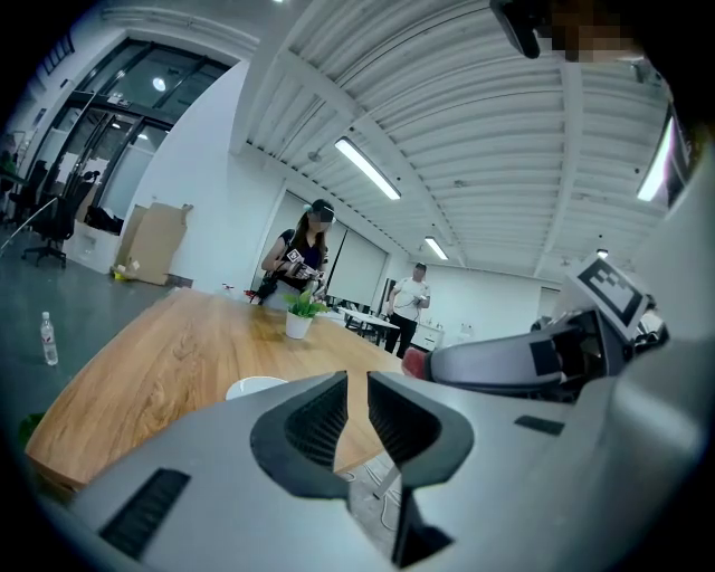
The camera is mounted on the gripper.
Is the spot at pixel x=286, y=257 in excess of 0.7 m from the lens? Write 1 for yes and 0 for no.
1
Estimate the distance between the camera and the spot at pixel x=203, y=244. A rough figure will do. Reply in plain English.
I'd say 2.2 m.
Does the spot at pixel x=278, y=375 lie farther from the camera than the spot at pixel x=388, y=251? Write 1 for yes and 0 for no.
0
